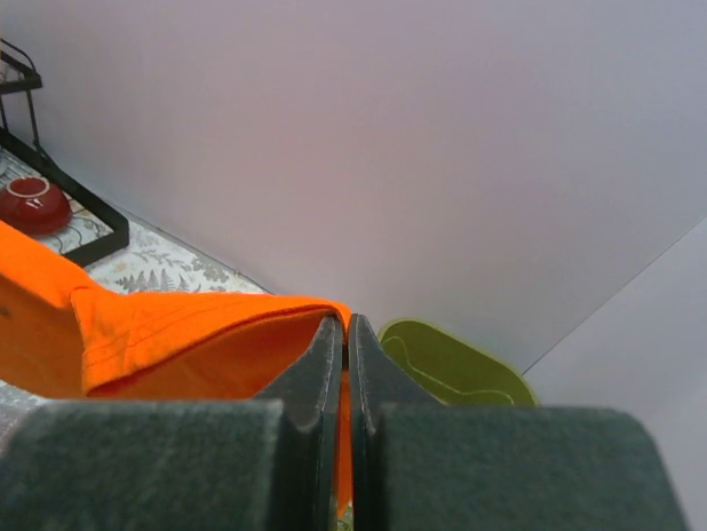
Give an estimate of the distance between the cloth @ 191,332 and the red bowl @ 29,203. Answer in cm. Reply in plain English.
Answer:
76.8 cm
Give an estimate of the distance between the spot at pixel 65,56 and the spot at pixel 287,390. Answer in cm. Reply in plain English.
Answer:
91.8 cm
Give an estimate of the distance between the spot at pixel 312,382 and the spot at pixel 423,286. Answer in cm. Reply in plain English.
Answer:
71.8 cm
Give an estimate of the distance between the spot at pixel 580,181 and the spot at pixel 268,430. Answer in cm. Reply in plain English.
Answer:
66.8 cm
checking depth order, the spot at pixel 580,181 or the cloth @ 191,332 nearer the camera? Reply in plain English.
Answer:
It looks like the cloth @ 191,332 is nearer.
